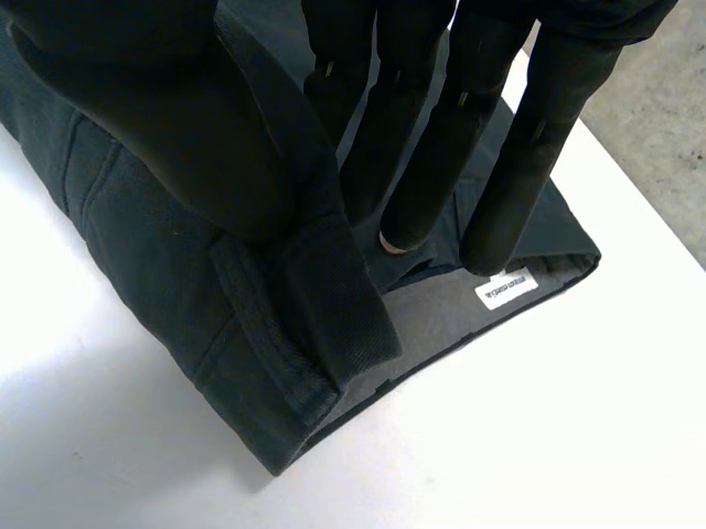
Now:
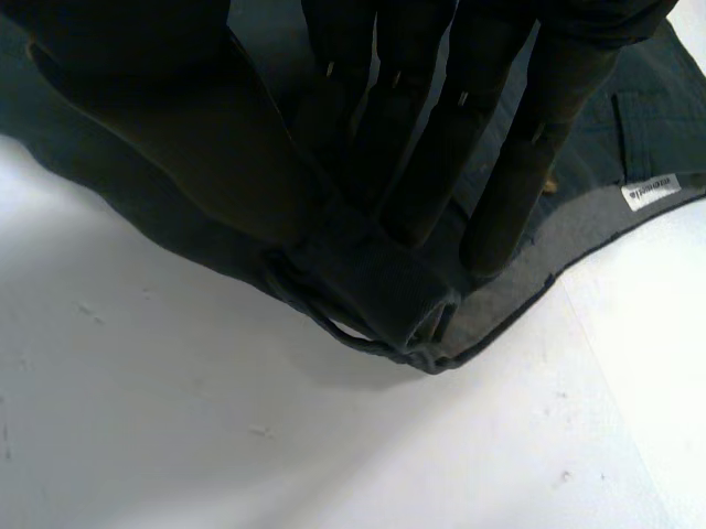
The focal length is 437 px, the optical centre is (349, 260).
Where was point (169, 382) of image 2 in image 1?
out of view
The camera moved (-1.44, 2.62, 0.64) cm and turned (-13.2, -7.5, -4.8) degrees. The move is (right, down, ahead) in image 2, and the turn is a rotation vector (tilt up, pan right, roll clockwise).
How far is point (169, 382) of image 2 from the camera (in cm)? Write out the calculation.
Match in image 1: out of view, so can't triangulate
Depth ≈ 13.4 cm
